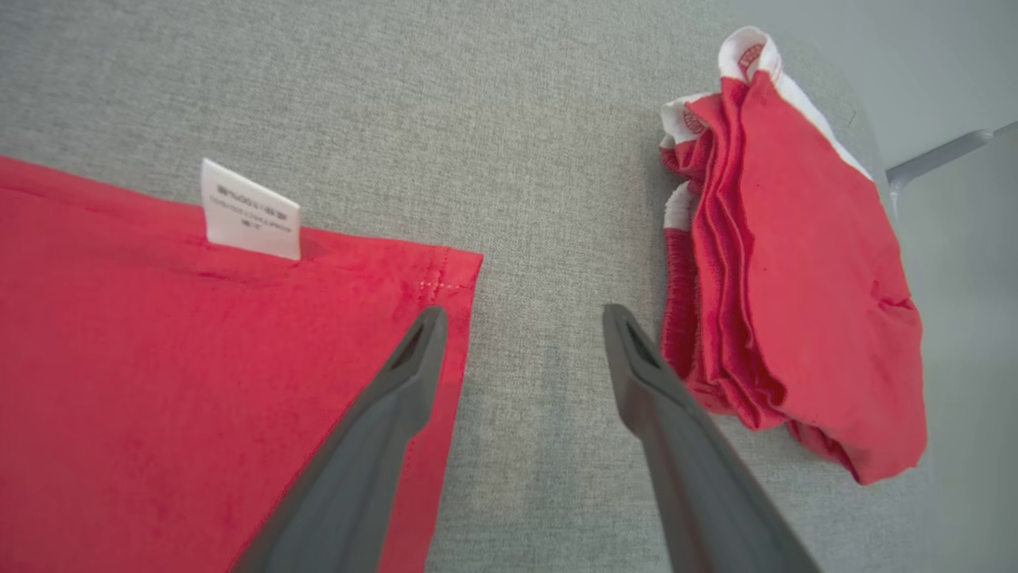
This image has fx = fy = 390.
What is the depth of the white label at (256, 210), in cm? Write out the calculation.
Actual size ~ 2.5 cm
Edges: (202, 199), (299, 219)
Apparent size = sqrt((299 - 202)**2 + (219 - 199)**2) = 99 px
Depth = focal length * actual size / apparent size = 390 * 2.5 / 99 = 9.8 cm
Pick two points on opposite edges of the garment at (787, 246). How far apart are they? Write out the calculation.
Actual size ~ 16.7 cm
Edges: (779, 54), (796, 438)
Apparent size = sqrt((796 - 779)**2 + (438 - 54)**2) = 384 px
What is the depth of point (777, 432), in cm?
18.1
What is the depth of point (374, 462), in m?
0.067
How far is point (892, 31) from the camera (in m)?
0.498
